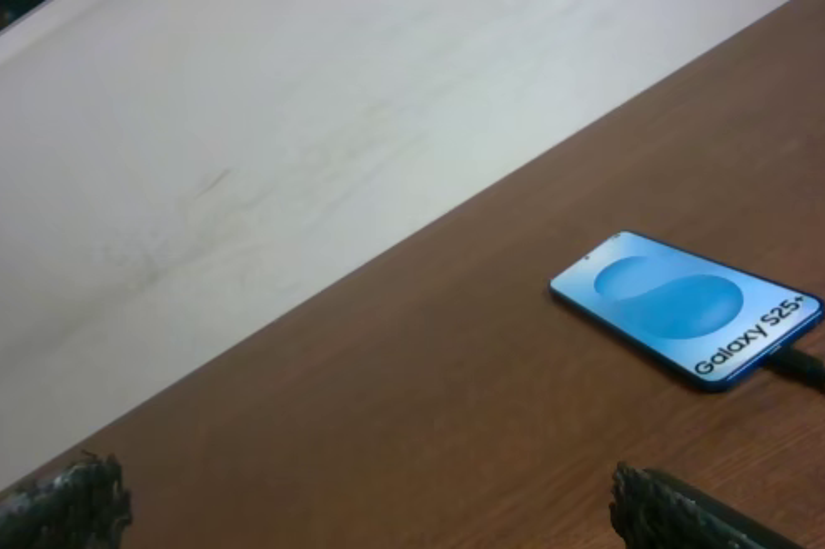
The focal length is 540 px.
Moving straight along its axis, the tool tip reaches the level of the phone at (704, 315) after 8 inches.
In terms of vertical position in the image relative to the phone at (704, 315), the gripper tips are further down.
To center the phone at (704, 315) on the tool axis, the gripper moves 7 inches to the right and 3 inches down.
